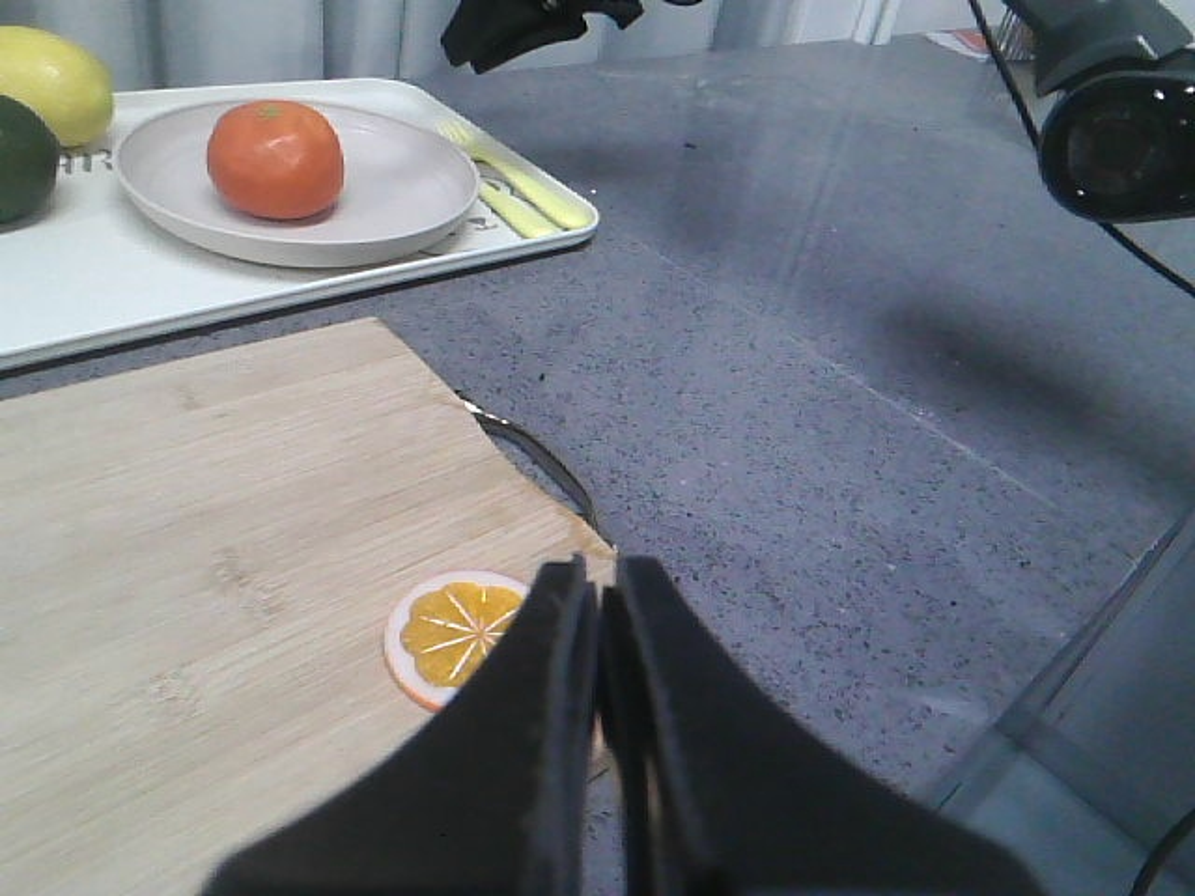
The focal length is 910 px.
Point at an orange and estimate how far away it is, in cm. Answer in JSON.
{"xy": [275, 159], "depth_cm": 48.4}
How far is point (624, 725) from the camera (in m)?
0.101
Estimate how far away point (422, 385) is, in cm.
40.4
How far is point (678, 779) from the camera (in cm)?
7.1
